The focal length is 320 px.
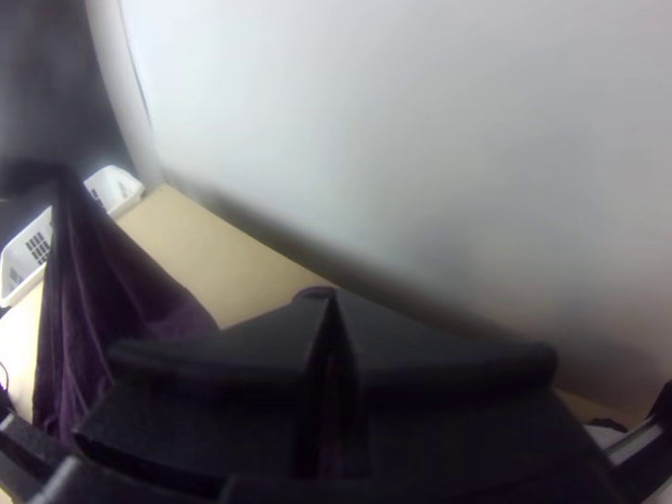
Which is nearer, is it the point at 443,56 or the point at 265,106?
the point at 443,56

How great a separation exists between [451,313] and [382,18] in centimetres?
50.1

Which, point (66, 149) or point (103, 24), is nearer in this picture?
point (103, 24)

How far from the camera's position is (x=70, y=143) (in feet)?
3.642

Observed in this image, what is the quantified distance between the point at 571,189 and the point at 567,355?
336mm

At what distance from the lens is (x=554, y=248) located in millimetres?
359

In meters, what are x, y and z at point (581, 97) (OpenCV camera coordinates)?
(0.253, -0.147, 0.226)

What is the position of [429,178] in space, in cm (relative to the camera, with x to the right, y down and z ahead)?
(13.0, -9.9, 42.0)

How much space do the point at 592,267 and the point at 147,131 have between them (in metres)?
1.333

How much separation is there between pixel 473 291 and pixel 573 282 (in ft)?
0.577

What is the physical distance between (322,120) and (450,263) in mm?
306

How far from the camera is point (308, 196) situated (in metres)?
0.615

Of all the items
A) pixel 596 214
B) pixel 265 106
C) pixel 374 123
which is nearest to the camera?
pixel 596 214

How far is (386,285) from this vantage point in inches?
25.18

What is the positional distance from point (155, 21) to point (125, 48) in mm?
335

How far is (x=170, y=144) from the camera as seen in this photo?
89.3 centimetres

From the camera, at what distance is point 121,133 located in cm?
132.2

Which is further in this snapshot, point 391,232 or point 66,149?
point 66,149

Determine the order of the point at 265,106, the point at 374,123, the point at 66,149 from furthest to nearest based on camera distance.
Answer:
the point at 66,149 > the point at 265,106 > the point at 374,123

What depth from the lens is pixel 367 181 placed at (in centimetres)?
49.7

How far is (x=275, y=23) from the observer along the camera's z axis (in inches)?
15.36

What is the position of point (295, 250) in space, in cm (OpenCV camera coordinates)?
(-9.9, -0.3, 77.9)

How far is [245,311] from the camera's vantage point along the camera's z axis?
499 millimetres
